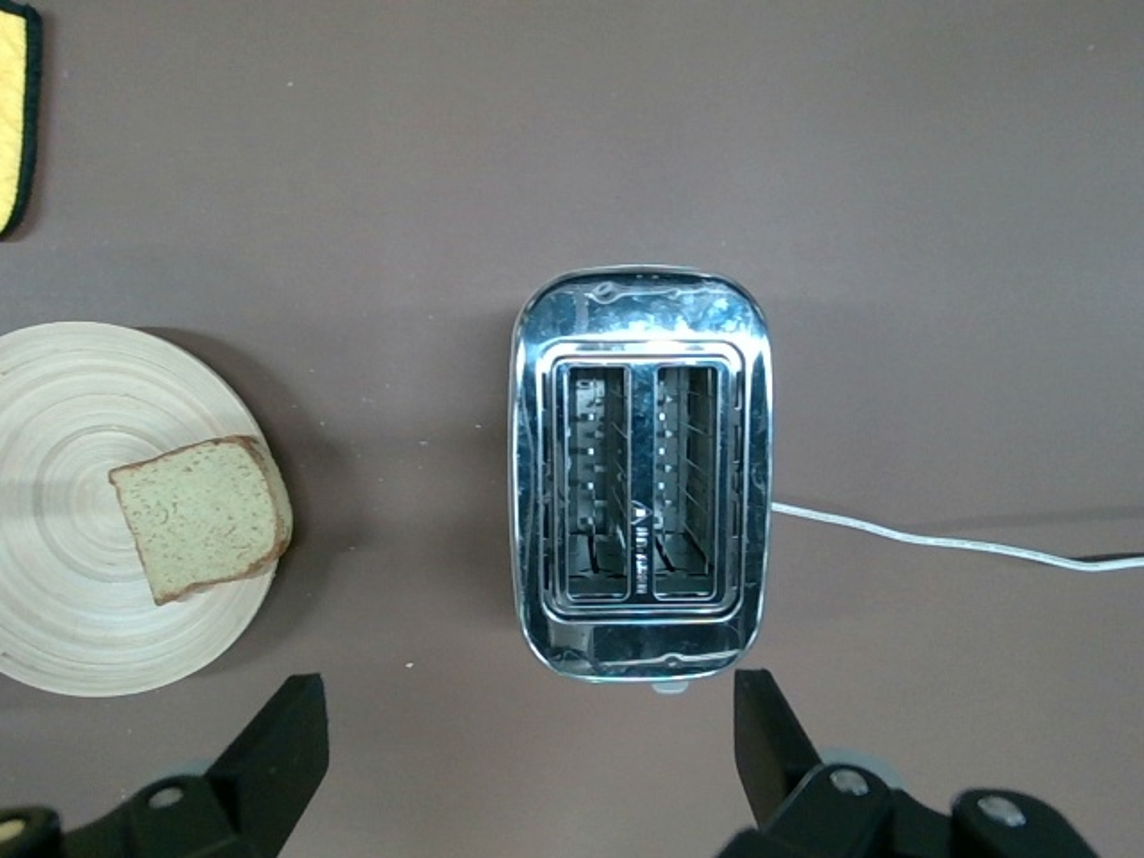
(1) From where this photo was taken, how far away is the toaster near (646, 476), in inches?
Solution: 16.0
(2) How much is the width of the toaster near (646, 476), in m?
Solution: 0.154
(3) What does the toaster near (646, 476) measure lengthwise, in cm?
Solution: 24.9
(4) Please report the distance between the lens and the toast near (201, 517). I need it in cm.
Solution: 54.0
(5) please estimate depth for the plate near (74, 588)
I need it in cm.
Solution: 57.5
